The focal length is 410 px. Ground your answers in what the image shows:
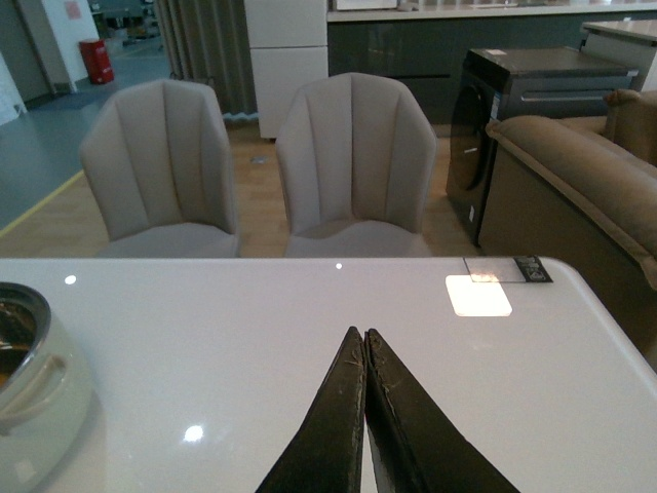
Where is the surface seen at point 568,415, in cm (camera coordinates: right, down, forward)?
(29.2, 20.0, 49.4)

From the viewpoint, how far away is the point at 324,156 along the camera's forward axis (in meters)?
1.252

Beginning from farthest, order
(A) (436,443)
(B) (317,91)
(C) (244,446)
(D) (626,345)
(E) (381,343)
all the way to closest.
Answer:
(B) (317,91) > (D) (626,345) > (C) (244,446) > (E) (381,343) > (A) (436,443)

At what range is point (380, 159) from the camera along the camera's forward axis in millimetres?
1251

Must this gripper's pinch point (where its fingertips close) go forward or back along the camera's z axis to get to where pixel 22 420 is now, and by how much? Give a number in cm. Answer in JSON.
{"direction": "forward", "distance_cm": 25.2}

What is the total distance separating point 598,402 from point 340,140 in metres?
0.944

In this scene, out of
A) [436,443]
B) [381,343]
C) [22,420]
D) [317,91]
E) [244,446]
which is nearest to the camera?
[436,443]

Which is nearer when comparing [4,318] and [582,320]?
[4,318]

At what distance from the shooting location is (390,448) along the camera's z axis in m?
0.073

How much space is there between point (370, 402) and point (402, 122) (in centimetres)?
117.8

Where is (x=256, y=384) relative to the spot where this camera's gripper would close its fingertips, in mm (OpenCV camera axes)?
(-103, 152, 435)

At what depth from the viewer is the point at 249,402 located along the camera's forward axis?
512 millimetres

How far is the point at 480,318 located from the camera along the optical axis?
2.062 feet

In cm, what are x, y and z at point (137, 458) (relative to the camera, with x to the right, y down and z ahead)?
(-21.1, 22.8, 44.6)

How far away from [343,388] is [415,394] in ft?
0.044

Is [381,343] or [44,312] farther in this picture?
[44,312]

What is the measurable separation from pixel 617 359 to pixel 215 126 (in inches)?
43.38

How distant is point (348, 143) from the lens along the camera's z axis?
1.242 meters

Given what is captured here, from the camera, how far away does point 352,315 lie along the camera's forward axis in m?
0.643

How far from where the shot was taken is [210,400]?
0.515m

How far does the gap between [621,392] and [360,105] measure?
95.1cm

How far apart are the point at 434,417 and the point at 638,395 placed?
23.62 inches

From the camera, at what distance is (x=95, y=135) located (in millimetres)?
1203

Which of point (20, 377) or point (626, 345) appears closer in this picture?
point (20, 377)

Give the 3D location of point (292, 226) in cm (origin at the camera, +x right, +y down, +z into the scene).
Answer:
(-11.9, -8.1, 132.7)

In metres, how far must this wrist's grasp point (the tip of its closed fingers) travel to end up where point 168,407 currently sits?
0.486

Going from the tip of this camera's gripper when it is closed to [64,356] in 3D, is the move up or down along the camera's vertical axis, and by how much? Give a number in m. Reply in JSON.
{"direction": "down", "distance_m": 0.084}
